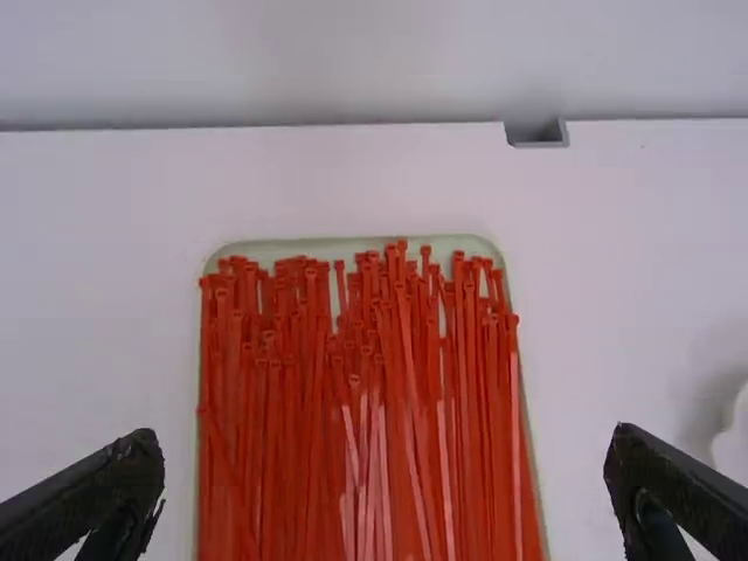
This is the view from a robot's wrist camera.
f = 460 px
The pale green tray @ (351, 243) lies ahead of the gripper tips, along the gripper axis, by 313 millimeters.
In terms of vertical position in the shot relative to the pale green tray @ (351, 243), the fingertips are further down.
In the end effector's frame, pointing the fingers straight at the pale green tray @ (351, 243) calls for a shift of 30 millimeters left and 74 millimeters down.
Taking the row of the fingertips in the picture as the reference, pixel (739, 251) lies above it.
